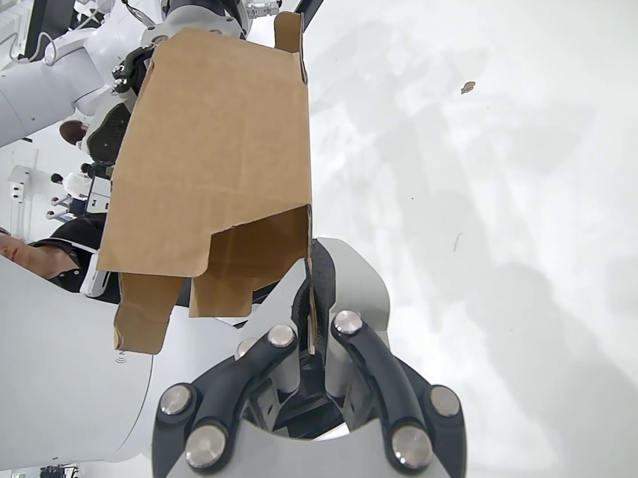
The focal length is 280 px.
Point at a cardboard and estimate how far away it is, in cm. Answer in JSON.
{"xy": [211, 199], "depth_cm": 11.2}
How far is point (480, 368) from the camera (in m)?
0.21
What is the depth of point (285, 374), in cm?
7.9
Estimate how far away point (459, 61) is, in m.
0.28
